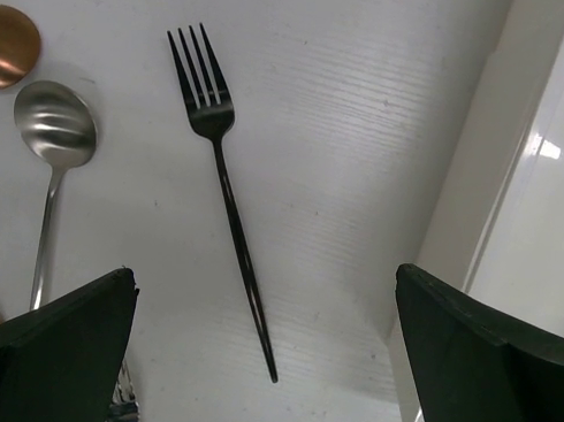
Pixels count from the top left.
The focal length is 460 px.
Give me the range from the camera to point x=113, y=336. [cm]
12.8 cm.
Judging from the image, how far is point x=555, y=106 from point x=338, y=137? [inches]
4.6 in.
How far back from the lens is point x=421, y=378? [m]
0.122 m.
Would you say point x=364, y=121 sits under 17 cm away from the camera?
No.
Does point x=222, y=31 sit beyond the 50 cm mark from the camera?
No.
